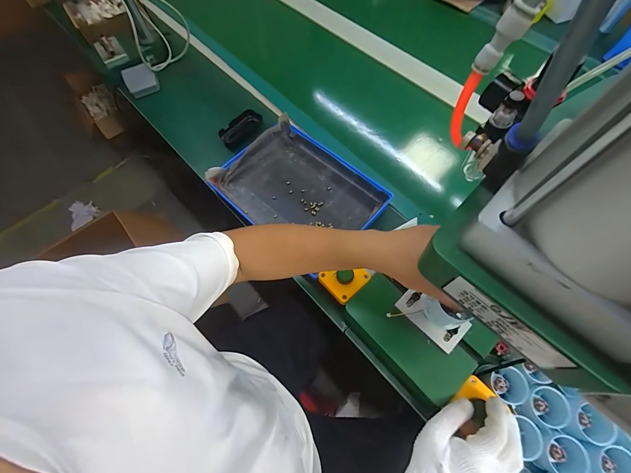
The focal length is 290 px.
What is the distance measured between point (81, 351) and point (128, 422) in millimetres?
61

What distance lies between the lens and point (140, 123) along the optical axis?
1499 millimetres

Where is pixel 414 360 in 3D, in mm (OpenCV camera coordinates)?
(147, 186, 435)

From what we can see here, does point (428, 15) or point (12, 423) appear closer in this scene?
point (12, 423)

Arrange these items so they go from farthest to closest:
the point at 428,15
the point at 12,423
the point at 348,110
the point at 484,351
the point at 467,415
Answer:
the point at 348,110 → the point at 428,15 → the point at 484,351 → the point at 467,415 → the point at 12,423

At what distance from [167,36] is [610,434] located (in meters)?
1.307

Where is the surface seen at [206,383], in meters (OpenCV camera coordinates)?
(-0.121, 0.163, 0.324)

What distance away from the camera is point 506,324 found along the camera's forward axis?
189 millimetres

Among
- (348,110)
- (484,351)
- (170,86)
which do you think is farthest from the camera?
(348,110)

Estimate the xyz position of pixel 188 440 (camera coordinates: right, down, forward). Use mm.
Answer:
(-109, 175, 249)

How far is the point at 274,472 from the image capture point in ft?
1.140

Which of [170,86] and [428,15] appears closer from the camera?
[170,86]

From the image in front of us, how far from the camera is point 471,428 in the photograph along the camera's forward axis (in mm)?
374

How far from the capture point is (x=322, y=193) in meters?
0.632

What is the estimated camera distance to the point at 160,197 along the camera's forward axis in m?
1.554

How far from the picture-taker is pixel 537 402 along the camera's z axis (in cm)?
43.1

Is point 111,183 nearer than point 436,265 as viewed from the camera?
No

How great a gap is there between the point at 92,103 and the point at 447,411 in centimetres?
204.6

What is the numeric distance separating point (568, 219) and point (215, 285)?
1.179 feet

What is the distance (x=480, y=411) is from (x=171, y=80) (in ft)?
3.257

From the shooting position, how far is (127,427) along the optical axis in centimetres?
20.8

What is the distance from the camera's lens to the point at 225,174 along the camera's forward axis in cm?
63.3
